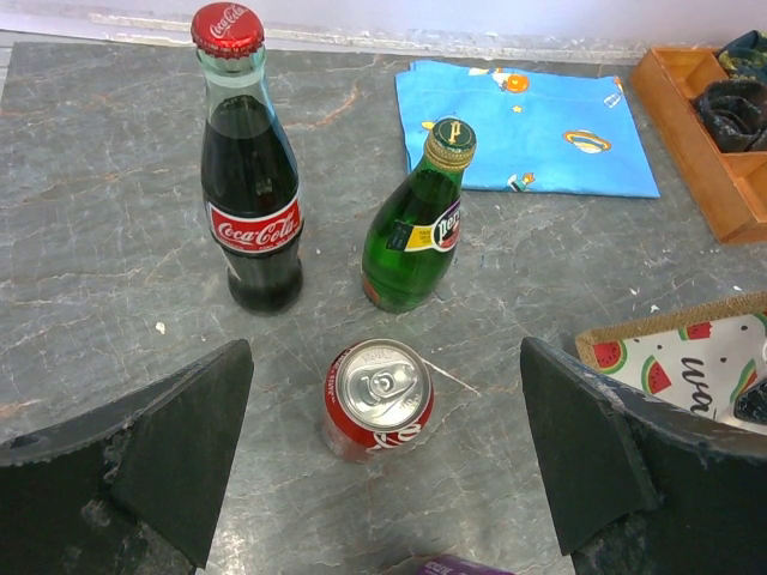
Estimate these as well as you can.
Query: With respect to the TCP, which is closer, the red cola can or the green bottle at 418,222? Reply in plain English.
Result: It's the red cola can.
Query: From the tips of the fingers, how far is it to the Coca-Cola bottle at 248,204? Reply in plain English.
Result: About 14.2 centimetres.
